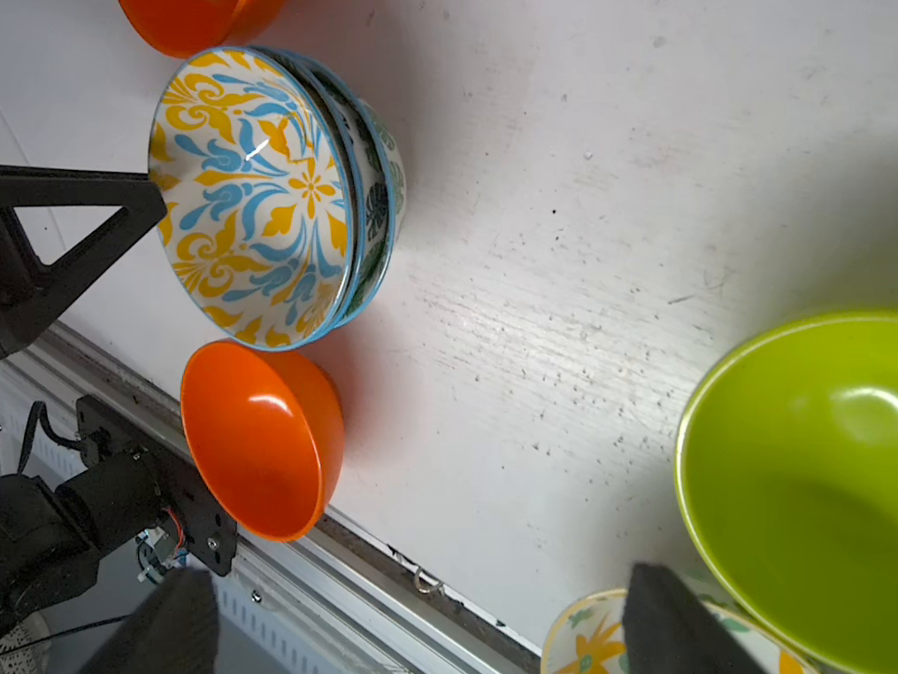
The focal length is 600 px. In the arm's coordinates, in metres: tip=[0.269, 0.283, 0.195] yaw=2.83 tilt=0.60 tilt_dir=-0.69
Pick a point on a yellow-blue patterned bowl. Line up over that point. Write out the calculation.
Yellow-blue patterned bowl: pixel (260, 226)
Spot straight below the gripper: (660, 294)
Gap right in the picture ≈ -0.177 m
Gap up in the picture ≈ 0.014 m
Picture right, in the arm's axes = (cos(yaw), sin(yaw)) = (cos(2.83), sin(2.83)) = (-0.952, 0.307)
Picture up, in the arm's axes = (-sin(yaw), cos(yaw)) = (-0.307, -0.952)
Move = gap right × picture right + gap up × picture up = -0.177 × (-0.952, 0.307) + 0.014 × (-0.307, -0.952) = (0.164, -0.068) m
Target = tip + move = (0.269, 0.283) + (0.164, -0.068) = (0.433, 0.215) m
Length of the move = √(0.164² + (-0.068)²) = 0.178 m
Lined up before moving (within 0.02 m)? 0.178 ≥ 0.02, so no
